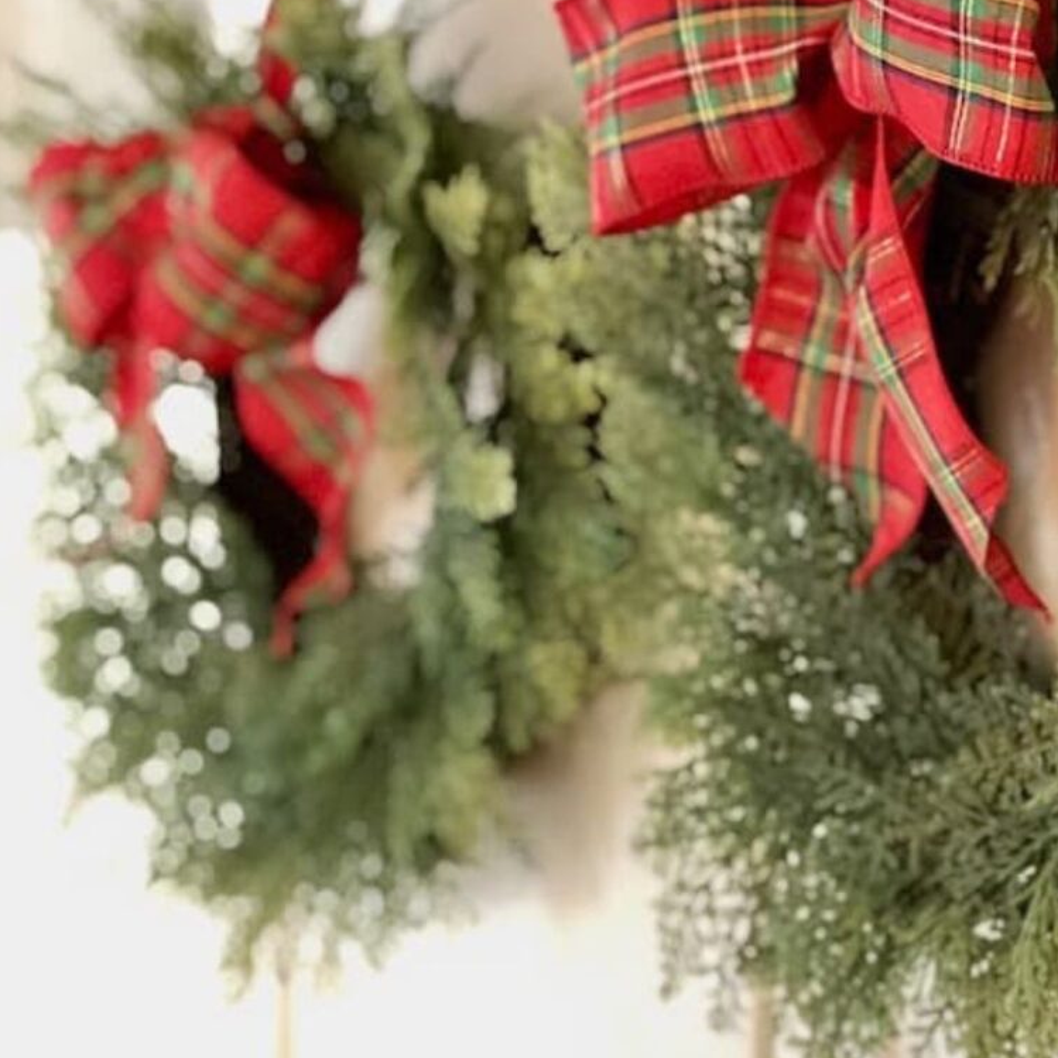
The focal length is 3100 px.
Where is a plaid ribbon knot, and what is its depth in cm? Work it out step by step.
Pixel: (216, 304)
Opposite edges: (125, 140), (346, 586)
Size in pixels = √((346 − 125)² + (586 − 140)²) = 498 px
Real size ≈ 17.3 cm
Distance = focal length × real size ÷ size in pixels = 3100 × 17.3 ÷ 498 = 107.7 cm
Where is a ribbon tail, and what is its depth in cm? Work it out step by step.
Pixel: (928, 391)
Opposite edges: (880, 126), (1014, 603)
Size in pixels = √((1014 − 880)² + (603 − 126)²) = 495 px
Real size ≈ 13.8 cm
Distance = focal length × real size ÷ size in pixels = 3100 × 13.8 ÷ 495 = 86.4 cm
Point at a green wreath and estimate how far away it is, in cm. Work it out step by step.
Pixel: (420, 616)
Opposite edges: (297, 935), (399, 31)
Size in pixels = √((399 − 297)² + (935 − 31)²) = 910 px
Real size ≈ 31.8 cm
Distance = focal length × real size ÷ size in pixels = 3100 × 31.8 ÷ 910 = 108.3 cm
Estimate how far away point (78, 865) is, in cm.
135.9
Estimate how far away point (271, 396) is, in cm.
109.8
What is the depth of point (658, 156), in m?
0.880
